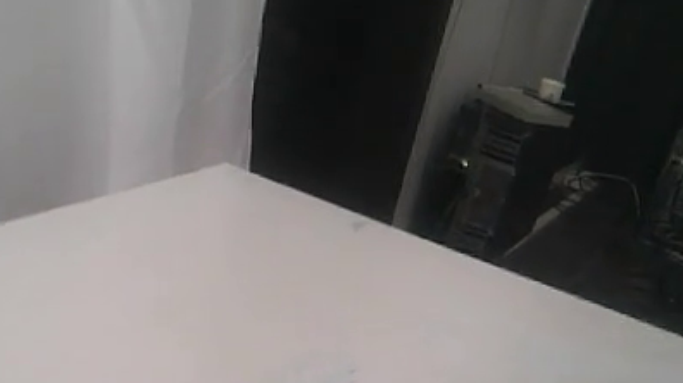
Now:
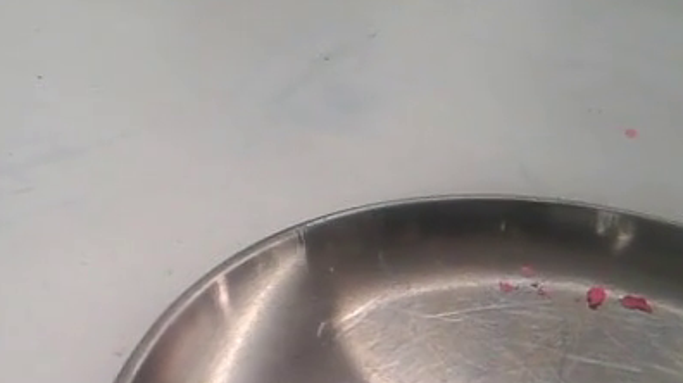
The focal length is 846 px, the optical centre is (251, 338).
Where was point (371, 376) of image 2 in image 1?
out of view
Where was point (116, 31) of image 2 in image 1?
[145, 364]
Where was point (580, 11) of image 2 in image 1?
[536, 349]
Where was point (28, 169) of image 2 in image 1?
out of view
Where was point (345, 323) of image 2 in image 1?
out of view
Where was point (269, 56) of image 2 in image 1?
out of view
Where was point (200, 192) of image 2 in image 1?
out of view
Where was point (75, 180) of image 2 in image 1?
out of view
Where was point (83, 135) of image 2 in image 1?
out of view
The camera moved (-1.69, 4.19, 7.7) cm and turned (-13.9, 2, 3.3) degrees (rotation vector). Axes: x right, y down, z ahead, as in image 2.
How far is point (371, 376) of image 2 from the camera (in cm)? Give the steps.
Match in image 1: out of view, so can't triangulate
Depth by eye: about 22.3 cm
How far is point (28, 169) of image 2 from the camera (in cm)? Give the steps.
Match in image 1: out of view, so can't triangulate
Depth by eye: about 28.6 cm
